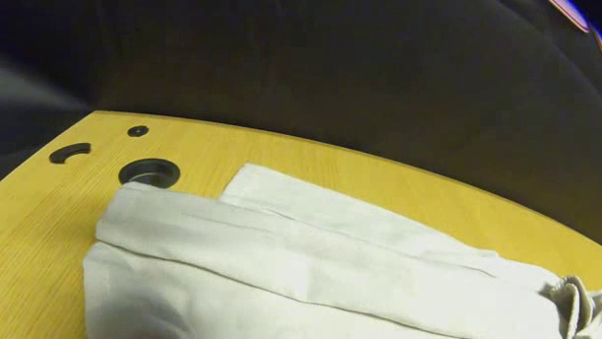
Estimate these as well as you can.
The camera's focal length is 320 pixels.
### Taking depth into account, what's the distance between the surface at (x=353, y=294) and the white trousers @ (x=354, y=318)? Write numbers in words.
eighteen millimetres

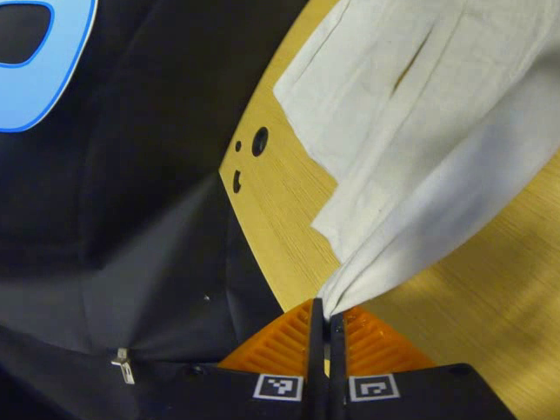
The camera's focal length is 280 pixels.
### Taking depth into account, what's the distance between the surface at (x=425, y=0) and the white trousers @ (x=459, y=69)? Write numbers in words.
one hundred thirty-two millimetres

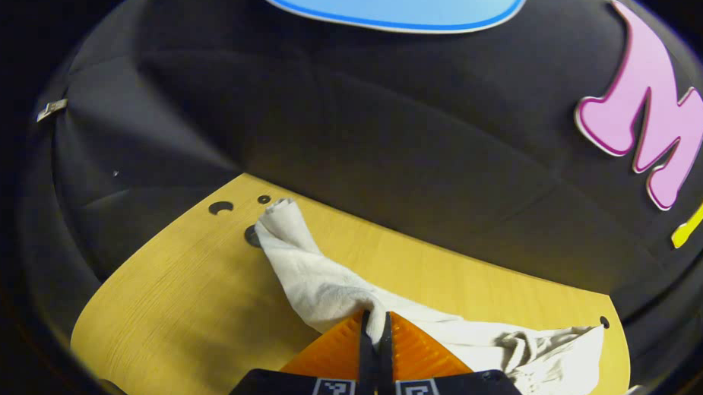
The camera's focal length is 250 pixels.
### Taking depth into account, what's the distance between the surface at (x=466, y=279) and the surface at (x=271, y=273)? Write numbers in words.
three hundred twenty-three millimetres

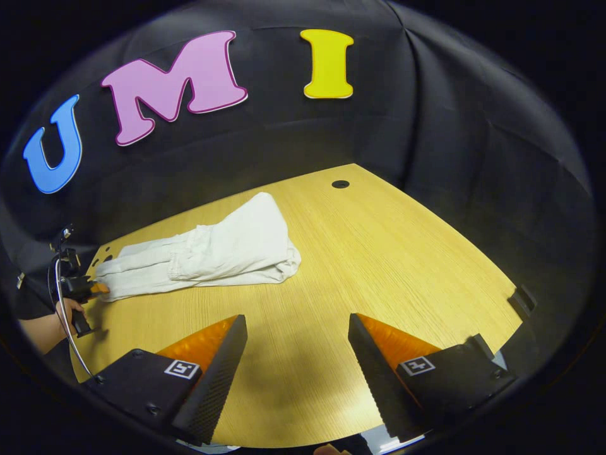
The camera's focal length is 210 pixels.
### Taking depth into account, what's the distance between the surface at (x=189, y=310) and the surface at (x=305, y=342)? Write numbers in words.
two hundred twenty-eight millimetres

